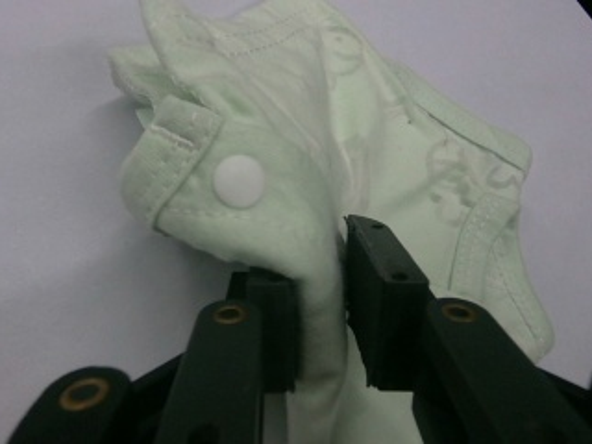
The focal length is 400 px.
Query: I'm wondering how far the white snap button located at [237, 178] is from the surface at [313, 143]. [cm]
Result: 3.5
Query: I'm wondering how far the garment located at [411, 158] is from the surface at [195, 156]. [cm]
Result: 8.6
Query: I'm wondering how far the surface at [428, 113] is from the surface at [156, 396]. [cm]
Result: 14.2
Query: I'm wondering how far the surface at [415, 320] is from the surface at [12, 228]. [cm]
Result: 9.7
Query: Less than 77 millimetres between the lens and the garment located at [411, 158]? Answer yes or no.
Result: No
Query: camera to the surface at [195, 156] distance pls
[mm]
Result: 71
